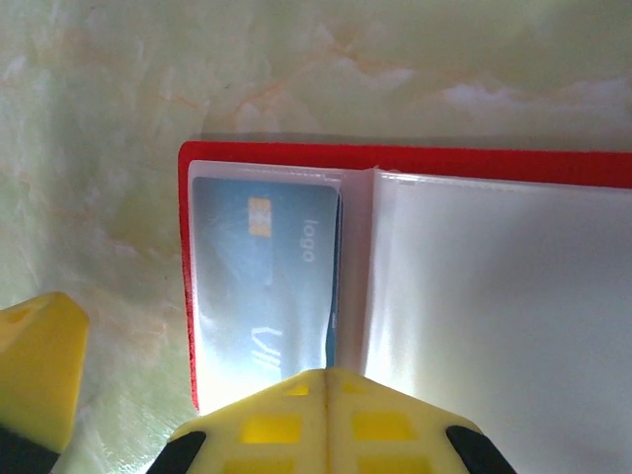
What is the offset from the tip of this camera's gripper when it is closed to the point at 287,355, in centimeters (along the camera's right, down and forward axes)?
(-1.1, -0.1, 2.3)

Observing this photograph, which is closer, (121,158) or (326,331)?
(326,331)

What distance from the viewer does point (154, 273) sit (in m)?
0.162

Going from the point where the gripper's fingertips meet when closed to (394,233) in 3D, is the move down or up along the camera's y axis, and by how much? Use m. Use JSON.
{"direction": "up", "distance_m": 0.037}

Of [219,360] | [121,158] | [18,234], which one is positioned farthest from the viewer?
[18,234]

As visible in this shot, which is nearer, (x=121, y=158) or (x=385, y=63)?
(x=385, y=63)

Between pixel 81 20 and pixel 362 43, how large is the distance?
0.136m

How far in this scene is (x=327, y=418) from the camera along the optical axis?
2.66 inches

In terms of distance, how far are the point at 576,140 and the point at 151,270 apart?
15.4cm

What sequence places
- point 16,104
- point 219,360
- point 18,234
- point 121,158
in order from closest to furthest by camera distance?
point 219,360 → point 121,158 → point 16,104 → point 18,234

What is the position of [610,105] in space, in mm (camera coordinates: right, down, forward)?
(55, -25, 72)

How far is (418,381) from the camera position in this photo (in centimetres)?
9.7

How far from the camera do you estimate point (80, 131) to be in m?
0.176

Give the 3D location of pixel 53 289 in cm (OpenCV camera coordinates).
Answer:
(-15.3, 3.0, 22.0)

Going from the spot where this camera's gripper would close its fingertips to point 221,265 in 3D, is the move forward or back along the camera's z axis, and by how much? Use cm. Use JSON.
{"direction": "forward", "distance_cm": 3.1}

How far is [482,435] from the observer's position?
61 millimetres

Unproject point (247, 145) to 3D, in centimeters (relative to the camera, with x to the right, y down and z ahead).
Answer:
(-2.2, -2.9, 12.1)

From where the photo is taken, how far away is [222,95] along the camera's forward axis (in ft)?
0.409

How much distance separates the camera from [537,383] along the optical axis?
0.082 m

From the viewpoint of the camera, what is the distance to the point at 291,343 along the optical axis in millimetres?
114

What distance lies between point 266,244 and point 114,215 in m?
0.098

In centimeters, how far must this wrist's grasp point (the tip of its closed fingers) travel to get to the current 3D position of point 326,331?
1.8

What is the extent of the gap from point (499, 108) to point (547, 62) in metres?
0.012

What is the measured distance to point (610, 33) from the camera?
0.231 ft

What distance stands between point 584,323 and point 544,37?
58 millimetres

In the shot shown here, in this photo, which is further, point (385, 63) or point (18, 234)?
point (18, 234)

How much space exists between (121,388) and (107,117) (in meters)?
0.133
